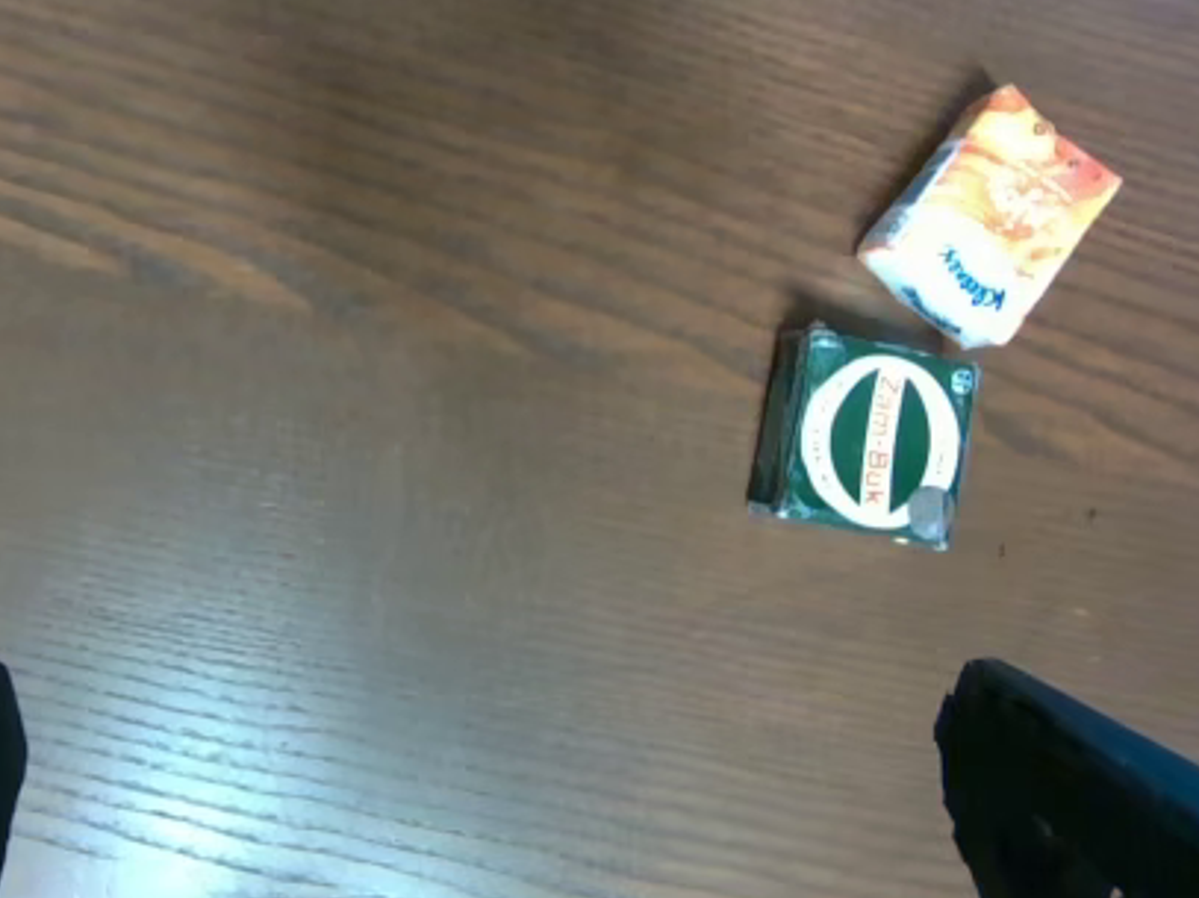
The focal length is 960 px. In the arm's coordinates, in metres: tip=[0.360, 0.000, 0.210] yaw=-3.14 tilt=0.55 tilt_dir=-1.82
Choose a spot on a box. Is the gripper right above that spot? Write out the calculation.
Box: pixel (870, 437)
Where the gripper would land: (365, 531)
Error right in the picture ≈ 0.161 m
Error up in the picture ≈ 0.033 m
Picture right, in the arm's axes = (cos(yaw), sin(yaw)) = (cos(-3.14), sin(-3.14)) = (-1.000, -0.002)
Picture up, in the arm's axes = (-sin(yaw), cos(yaw)) = (0.002, -1.000)
Move = error right × picture right + error up × picture up = 0.161 × (-1.000, -0.002) + 0.033 × (0.002, -1.000) = (-0.161, -0.033) m
New position = tip + move = (0.360, 0.000) + (-0.161, -0.033) = (0.199, -0.033) m
Length of the move = √((-0.161)² + (-0.033)²) = 0.164 m
Lined up (within 0.02 m)? 0.164 ≥ 0.02, so no
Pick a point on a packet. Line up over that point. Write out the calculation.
Packet: pixel (994, 213)
Where the gripper would land: (365, 531)
Error right in the picture ≈ 0.204 m
Error up in the picture ≈ 0.108 m
Picture right, in the arm's axes = (cos(yaw), sin(yaw)) = (cos(-3.14), sin(-3.14)) = (-1.000, -0.002)
Picture up, in the arm's axes = (-sin(yaw), cos(yaw)) = (0.002, -1.000)
Move = error right × picture right + error up × picture up = 0.204 × (-1.000, -0.002) + 0.108 × (0.002, -1.000) = (-0.204, -0.108) m
New position = tip + move = (0.360, 0.000) + (-0.204, -0.108) = (0.156, -0.108) m
Length of the move = √((-0.204)² + (-0.108)²) = 0.231 m
Lined up already (within 0.02 m)? 0.231 ≥ 0.02, so no
